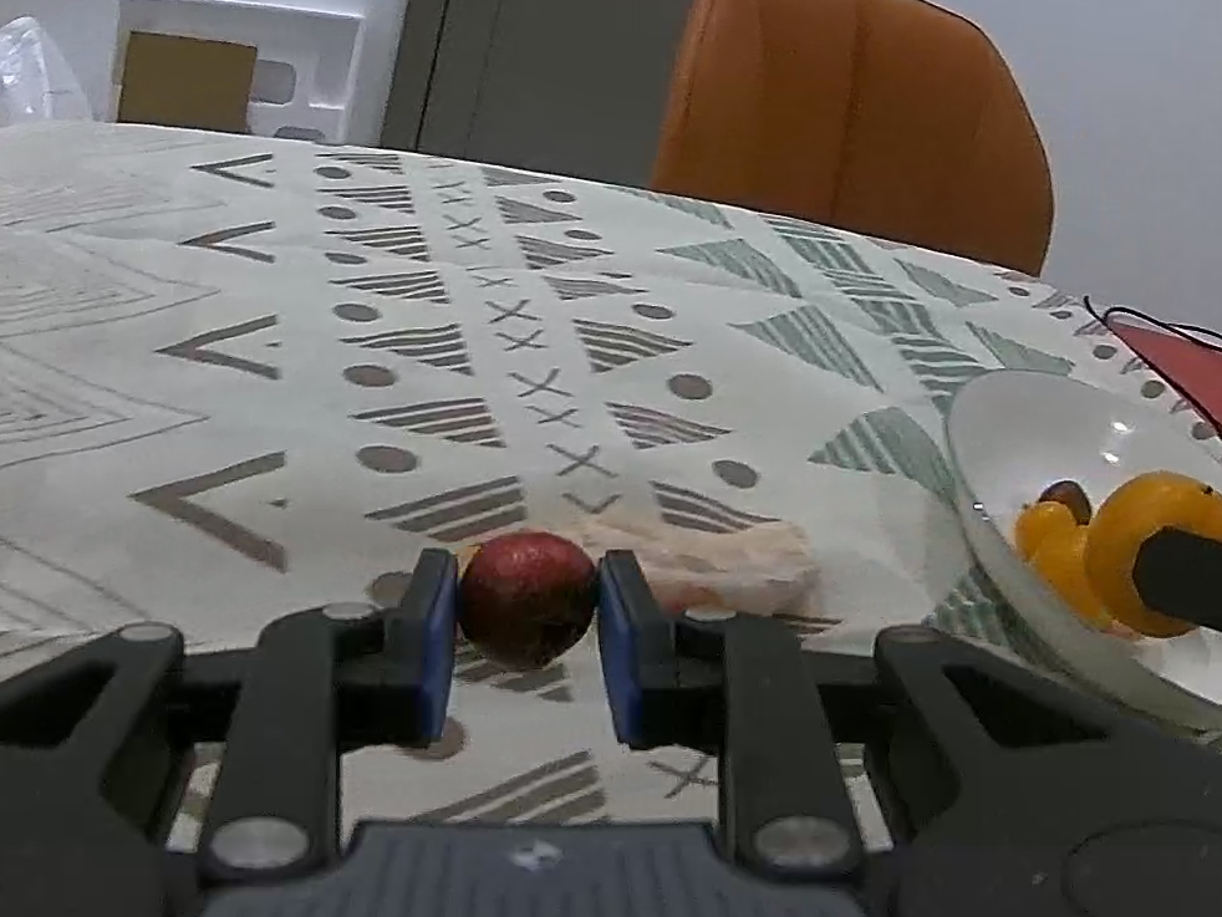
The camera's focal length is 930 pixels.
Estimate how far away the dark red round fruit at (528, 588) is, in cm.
14.3
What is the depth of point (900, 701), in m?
0.083
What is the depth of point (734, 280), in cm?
46.1
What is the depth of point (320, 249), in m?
0.392
